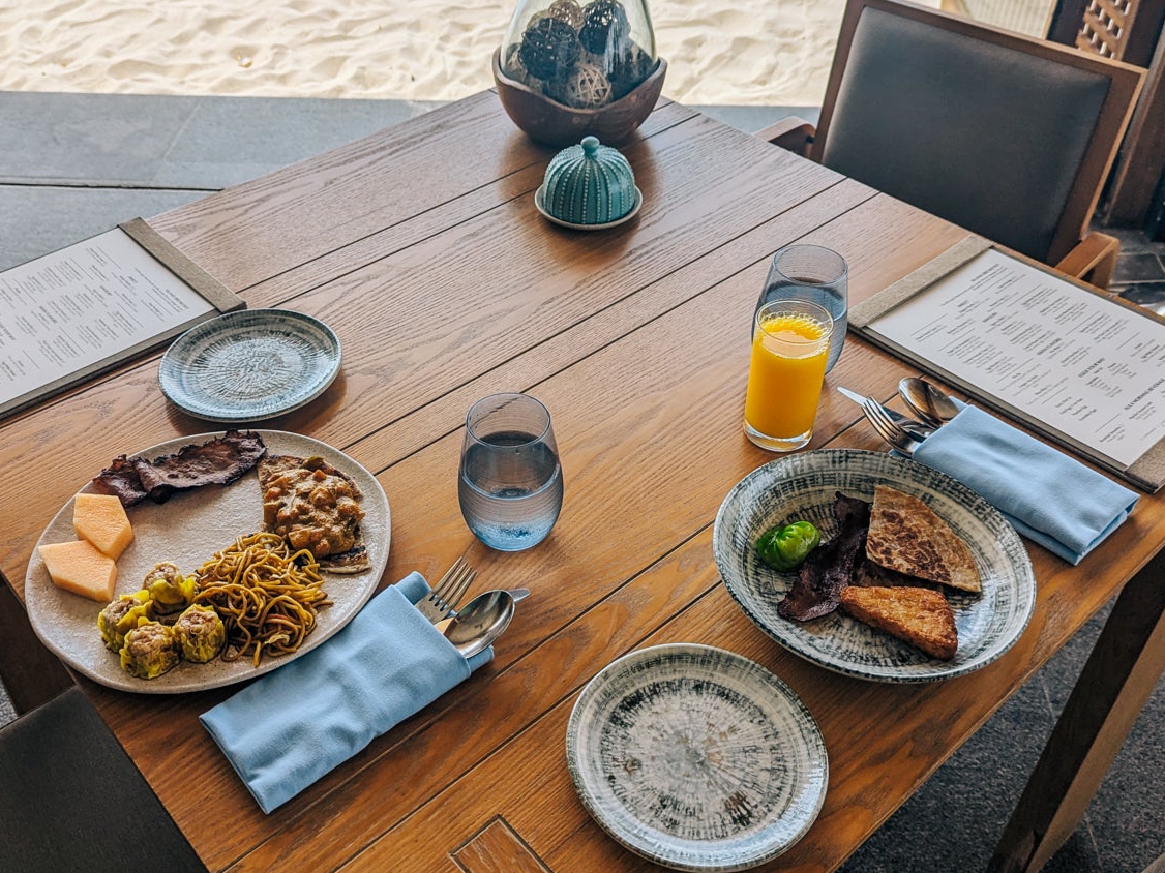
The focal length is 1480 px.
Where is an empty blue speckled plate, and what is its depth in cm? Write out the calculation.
Location: (697, 757)
Endpoints: (572, 711), (820, 807)
Span in pixels = √((820 − 572)² + (807 − 711)²) = 266 px
True span ≈ 18.9 cm
Depth = focal length × true span / span in pixels = 1480 × 18.9 / 266 = 105.2 cm
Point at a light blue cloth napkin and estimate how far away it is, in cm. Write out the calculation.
Location: (338, 694)
Endpoints: (233, 763), (438, 631)
Span in pixels = √((438 − 233)² + (763 − 631)²) = 244 px
True span ≈ 17.9 cm
Depth = focal length × true span / span in pixels = 1480 × 17.9 / 244 = 108.6 cm
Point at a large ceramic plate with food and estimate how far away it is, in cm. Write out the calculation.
Location: (192, 547)
Endpoints: (30, 623), (385, 501)
Span in pixels = √((385 − 30)² + (623 − 501)²) = 375 px
True span ≈ 30.1 cm
Depth = focal length × true span / span in pixels = 1480 × 30.1 / 375 = 118.8 cm
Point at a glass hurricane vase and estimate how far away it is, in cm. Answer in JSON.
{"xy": [581, 29], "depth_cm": 159.4}
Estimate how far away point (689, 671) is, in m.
1.101
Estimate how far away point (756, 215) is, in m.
1.597
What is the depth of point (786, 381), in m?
1.263
